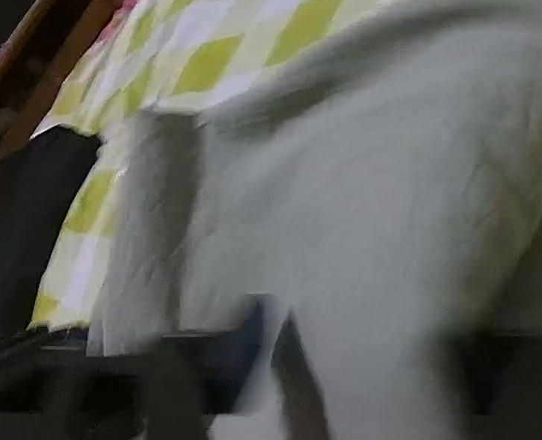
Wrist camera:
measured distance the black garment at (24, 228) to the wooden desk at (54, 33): 124.6 centimetres
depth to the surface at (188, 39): 43.8 centimetres
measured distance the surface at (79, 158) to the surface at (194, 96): 18.8 centimetres
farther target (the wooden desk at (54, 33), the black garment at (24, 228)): The wooden desk
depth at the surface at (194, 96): 36.9 centimetres
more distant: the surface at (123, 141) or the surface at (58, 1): The surface at (58, 1)
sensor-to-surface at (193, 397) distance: 7.8 centimetres
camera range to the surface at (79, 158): 50.3 centimetres
